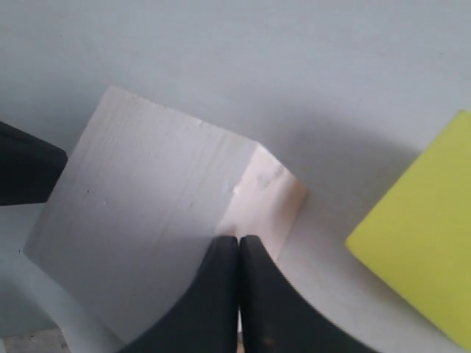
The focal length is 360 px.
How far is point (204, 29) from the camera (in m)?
0.25
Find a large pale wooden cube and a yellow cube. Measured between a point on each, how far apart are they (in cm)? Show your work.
Large pale wooden cube: at (151, 220), depth: about 12.9 cm
Yellow cube: at (423, 228), depth: about 11.5 cm
Difference across the image: about 8.9 cm
Depth difference = 12.9 - 11.5 = 1.4 cm
Total distance = sqrt(difference across the image^2 + depth difference^2) = sqrt(8.9^2 + 1.4^2) = 9.0 cm
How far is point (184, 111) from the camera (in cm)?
23.8
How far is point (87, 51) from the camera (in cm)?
29.1
